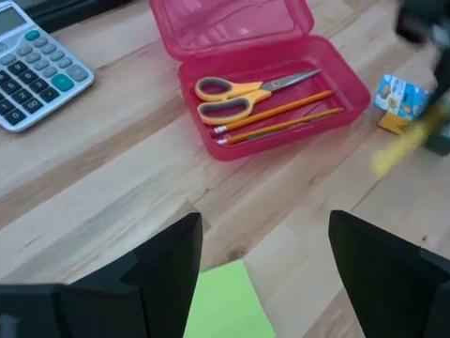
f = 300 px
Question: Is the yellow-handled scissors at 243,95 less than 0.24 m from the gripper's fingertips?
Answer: No.

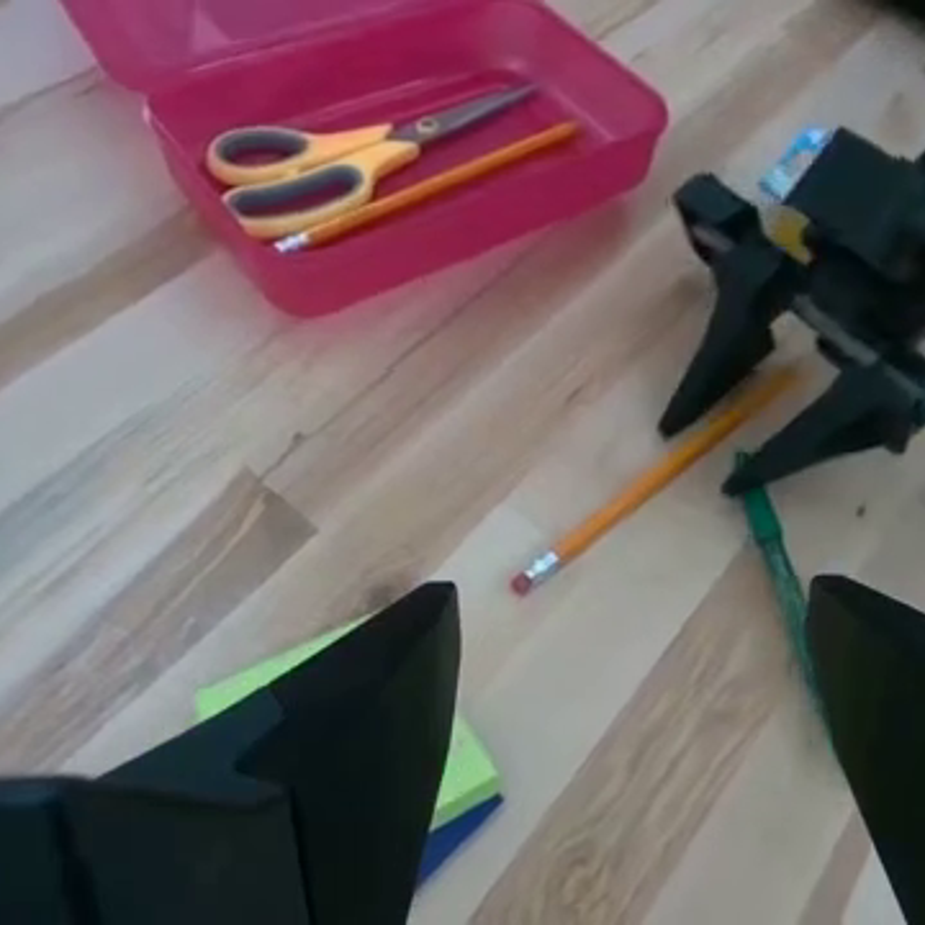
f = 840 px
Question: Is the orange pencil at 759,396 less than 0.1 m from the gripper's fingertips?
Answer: No.

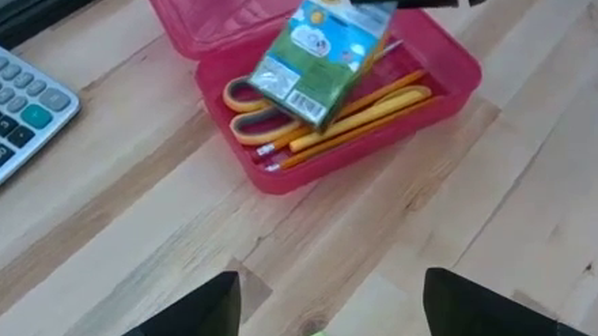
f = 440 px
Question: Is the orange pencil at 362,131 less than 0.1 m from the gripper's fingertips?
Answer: No.

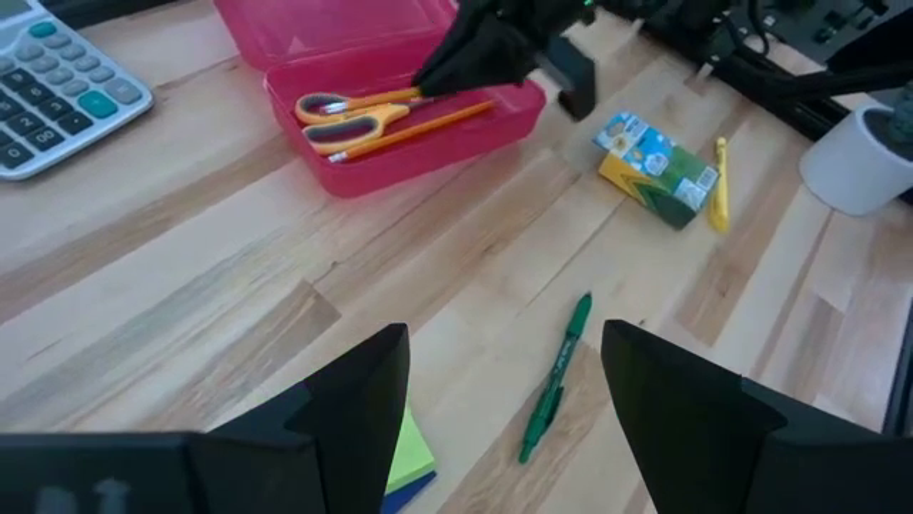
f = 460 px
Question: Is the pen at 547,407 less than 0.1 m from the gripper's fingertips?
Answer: No.

